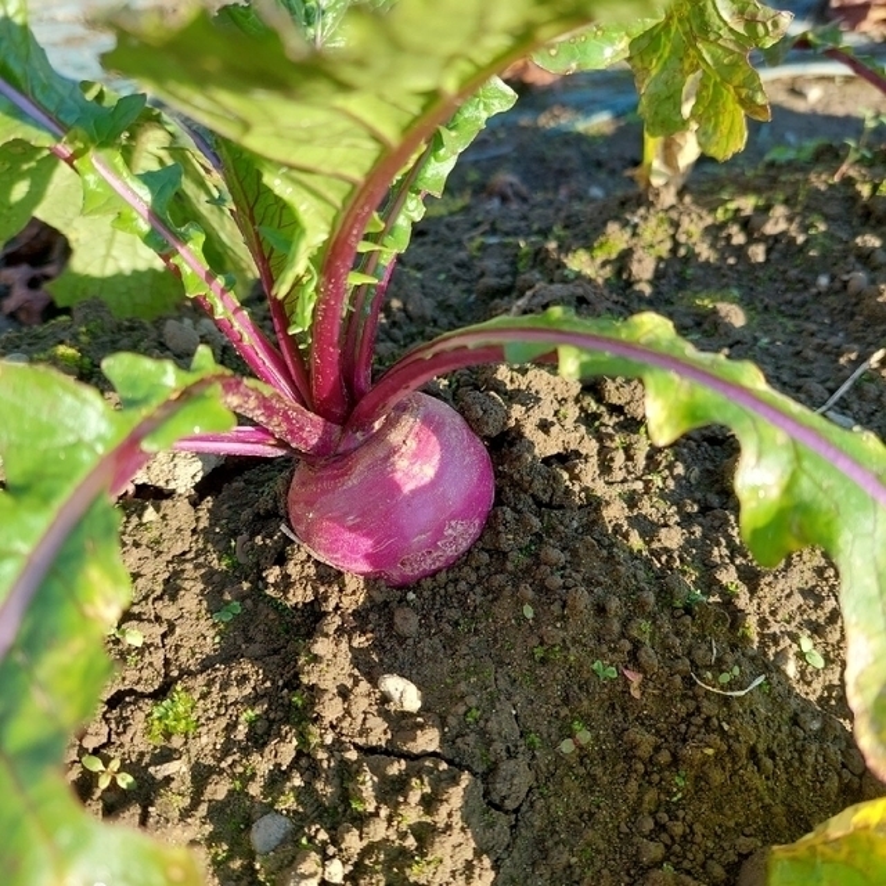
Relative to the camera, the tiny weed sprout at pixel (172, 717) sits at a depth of 20.2 inches.
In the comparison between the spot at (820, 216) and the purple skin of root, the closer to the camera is the purple skin of root.
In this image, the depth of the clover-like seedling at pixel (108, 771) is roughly 19.8 inches.
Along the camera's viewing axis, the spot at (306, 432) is 20.2 inches out.
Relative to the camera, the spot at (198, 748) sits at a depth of 20.0 inches.
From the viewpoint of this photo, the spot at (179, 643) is 20.9 inches away.
